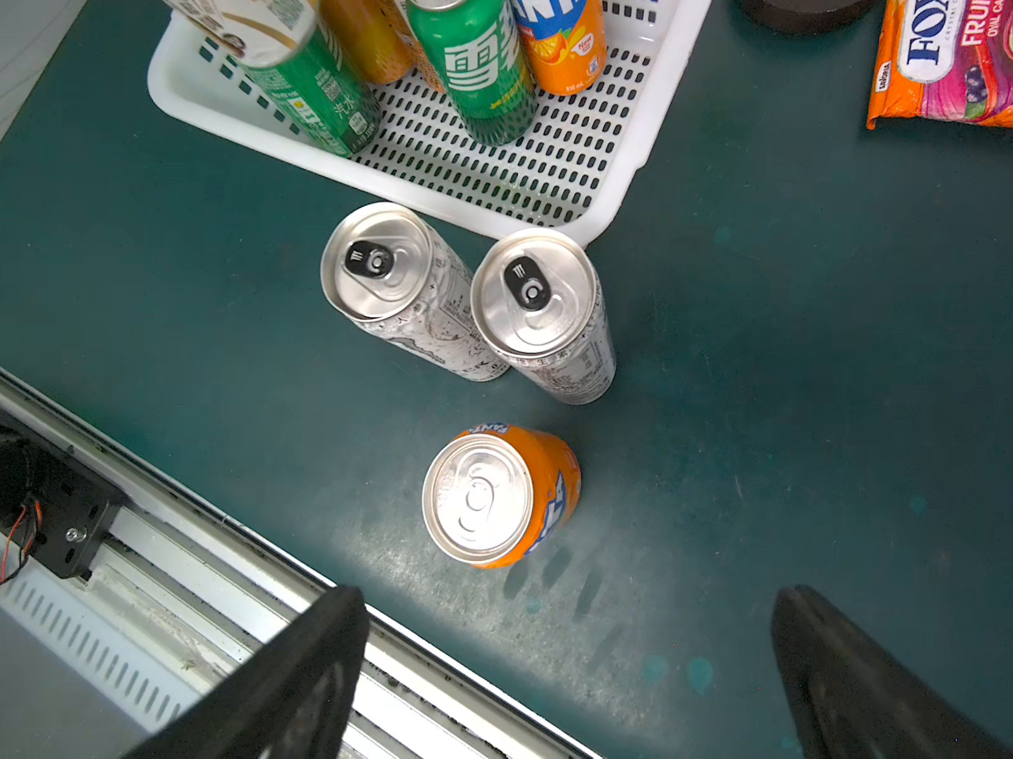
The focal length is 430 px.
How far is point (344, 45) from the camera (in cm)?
34.6
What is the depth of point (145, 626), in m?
0.328
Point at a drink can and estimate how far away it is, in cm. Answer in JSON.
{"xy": [394, 277], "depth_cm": 19.2}
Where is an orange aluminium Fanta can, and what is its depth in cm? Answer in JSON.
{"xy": [504, 478], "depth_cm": 19.9}
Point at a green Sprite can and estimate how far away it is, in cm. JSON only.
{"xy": [466, 33], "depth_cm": 26.5}
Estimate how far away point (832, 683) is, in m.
0.068
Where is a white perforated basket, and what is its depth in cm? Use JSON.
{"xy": [550, 180], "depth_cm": 35.5}
